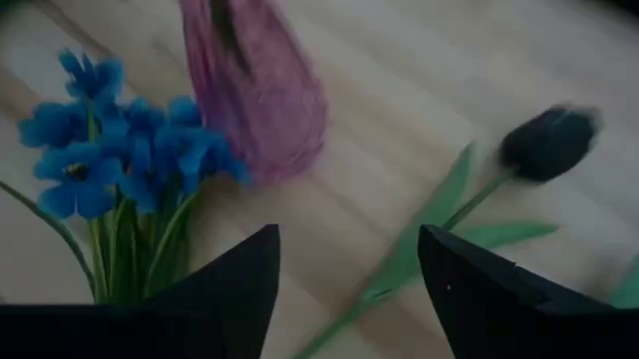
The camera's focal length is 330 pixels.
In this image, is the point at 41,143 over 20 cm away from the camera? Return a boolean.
False
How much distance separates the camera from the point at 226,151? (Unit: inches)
6 in
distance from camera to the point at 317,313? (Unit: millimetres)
174 mm
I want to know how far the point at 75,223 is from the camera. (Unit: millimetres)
193 mm
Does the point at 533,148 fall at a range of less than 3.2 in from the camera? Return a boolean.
False
